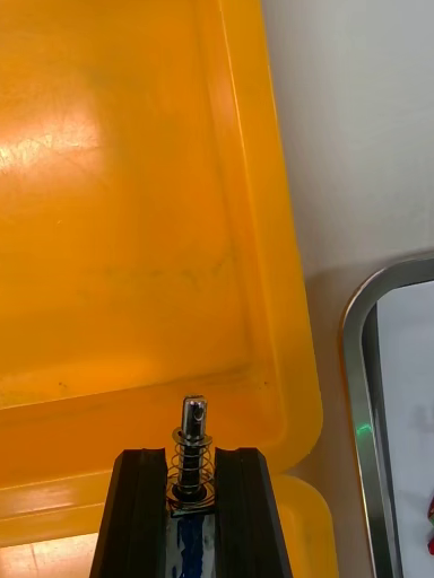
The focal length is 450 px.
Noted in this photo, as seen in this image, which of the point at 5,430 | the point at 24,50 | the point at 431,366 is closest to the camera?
the point at 24,50

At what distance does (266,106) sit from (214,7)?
43mm

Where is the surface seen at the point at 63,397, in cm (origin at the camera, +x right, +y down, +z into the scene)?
(-8.8, 6.2, 25.5)

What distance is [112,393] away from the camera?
0.253 m

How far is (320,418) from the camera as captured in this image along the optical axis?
0.630 ft

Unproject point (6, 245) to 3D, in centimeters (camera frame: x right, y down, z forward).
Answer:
(-11.3, -2.3, 23.1)

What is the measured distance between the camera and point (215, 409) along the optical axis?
22.6 centimetres

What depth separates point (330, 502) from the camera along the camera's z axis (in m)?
0.282

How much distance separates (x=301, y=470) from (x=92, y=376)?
13.6 centimetres

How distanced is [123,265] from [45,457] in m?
0.100

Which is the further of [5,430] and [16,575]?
[16,575]

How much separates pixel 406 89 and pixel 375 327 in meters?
0.128

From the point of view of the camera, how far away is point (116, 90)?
216mm

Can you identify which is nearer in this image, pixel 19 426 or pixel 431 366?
pixel 19 426

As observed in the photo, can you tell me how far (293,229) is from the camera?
17.3 centimetres

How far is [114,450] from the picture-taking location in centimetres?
20.4

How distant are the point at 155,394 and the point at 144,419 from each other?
0.022 meters

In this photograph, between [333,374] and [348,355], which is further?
[333,374]

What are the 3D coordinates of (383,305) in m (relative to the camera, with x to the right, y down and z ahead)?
(0.091, 0.009, 0.250)

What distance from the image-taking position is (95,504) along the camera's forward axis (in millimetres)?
196

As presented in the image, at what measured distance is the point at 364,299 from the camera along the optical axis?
0.221 m

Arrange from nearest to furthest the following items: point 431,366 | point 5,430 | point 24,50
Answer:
point 24,50 → point 5,430 → point 431,366

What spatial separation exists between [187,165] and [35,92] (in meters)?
0.086
